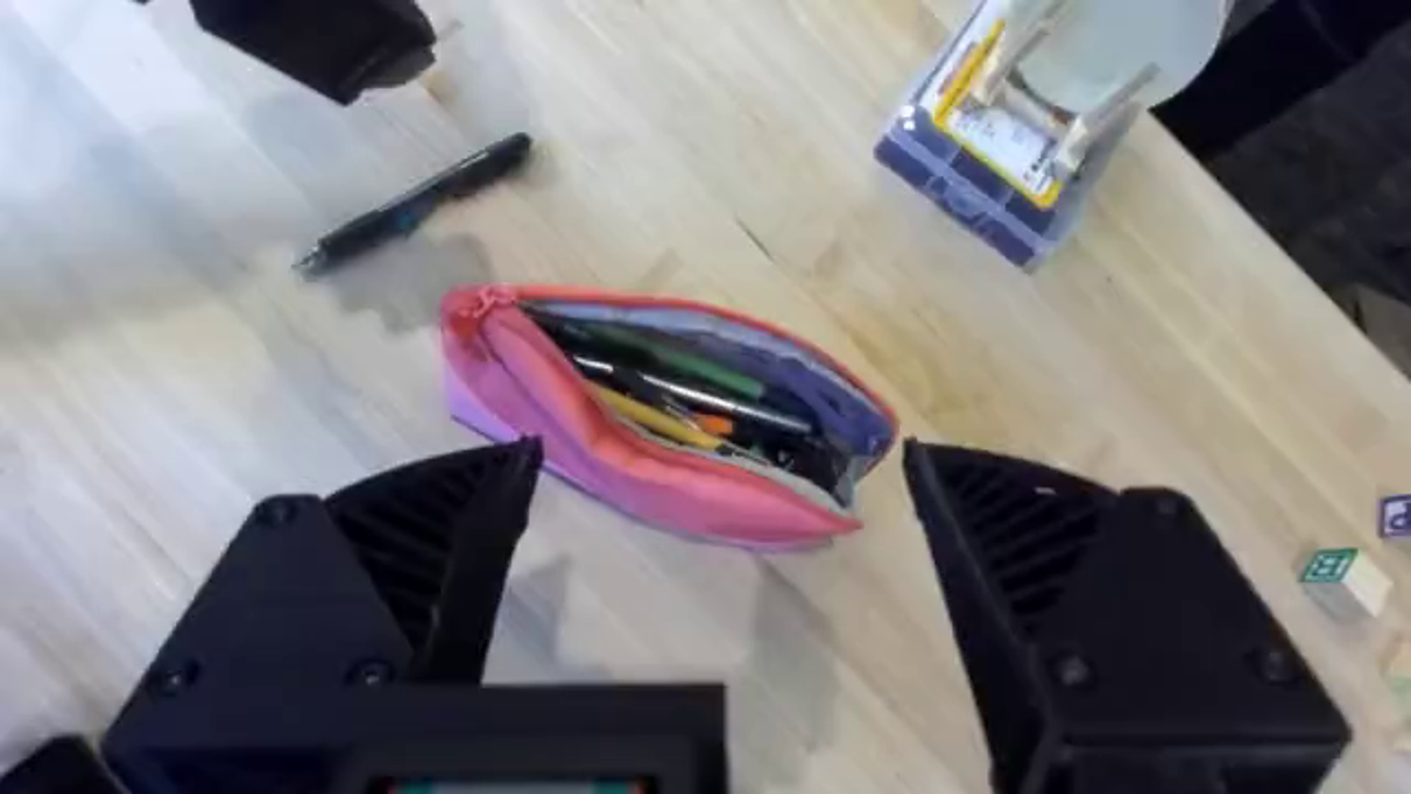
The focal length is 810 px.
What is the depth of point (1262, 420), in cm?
54.6
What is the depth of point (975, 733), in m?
0.45
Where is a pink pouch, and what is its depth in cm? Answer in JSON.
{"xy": [717, 497], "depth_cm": 36.7}
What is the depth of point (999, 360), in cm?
50.9
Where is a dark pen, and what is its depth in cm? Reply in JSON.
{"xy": [384, 223], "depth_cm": 43.3}
